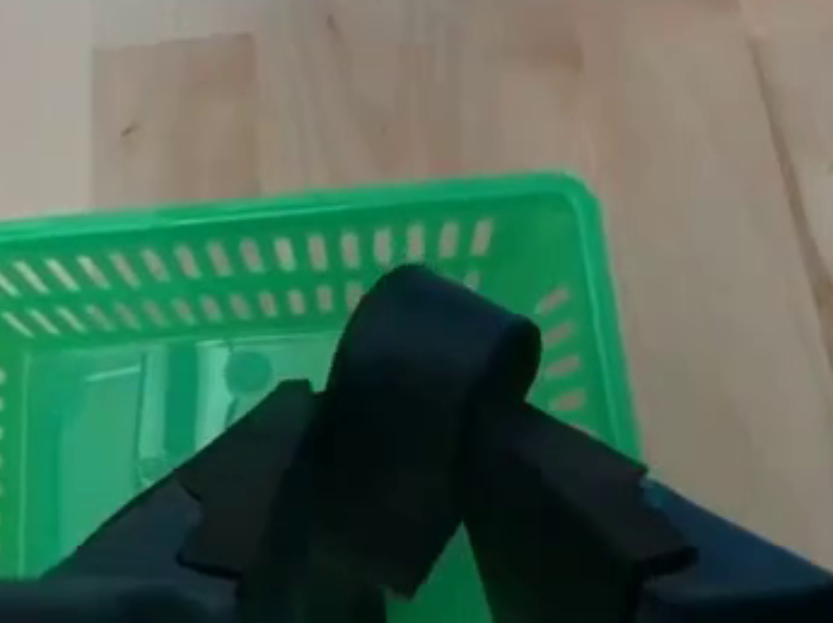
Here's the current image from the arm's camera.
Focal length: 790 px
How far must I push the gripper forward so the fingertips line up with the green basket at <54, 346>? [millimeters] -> 88
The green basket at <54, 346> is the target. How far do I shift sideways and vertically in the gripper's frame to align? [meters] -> 0.078 to the left, then 0.027 down
